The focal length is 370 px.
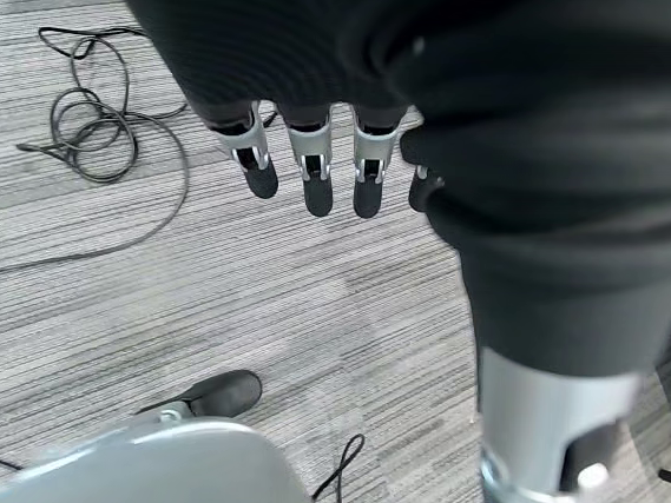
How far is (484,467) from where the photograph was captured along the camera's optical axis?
0.084 metres

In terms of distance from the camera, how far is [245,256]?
612 mm

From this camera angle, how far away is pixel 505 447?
0.238ft

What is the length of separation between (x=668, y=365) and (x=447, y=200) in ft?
3.693

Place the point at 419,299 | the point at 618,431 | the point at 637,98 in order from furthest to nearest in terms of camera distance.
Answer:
the point at 419,299 > the point at 618,431 > the point at 637,98

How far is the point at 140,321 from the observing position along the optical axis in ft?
1.820

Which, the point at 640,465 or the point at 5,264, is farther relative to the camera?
the point at 640,465

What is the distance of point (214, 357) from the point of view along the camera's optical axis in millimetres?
569

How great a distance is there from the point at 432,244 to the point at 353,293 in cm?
19.3

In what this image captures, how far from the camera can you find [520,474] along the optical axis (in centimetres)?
7.5

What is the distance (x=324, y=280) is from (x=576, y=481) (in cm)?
57.3

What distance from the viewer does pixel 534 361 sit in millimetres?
60

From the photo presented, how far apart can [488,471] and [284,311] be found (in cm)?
54.0

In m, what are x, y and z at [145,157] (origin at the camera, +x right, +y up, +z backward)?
(-0.297, 0.147, -0.599)

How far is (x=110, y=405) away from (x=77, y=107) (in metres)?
0.446

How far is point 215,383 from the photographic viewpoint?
1.820 ft

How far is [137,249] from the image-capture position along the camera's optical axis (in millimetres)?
572

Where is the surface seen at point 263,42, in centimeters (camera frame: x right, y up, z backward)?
(-1.2, 3.6, -6.5)

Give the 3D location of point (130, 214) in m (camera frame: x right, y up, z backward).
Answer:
(-0.311, 0.055, -0.578)

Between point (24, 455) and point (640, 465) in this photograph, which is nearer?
point (24, 455)

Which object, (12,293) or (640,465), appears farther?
(640,465)

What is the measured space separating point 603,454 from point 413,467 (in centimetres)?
64.8

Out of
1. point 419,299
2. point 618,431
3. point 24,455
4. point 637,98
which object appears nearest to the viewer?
point 637,98
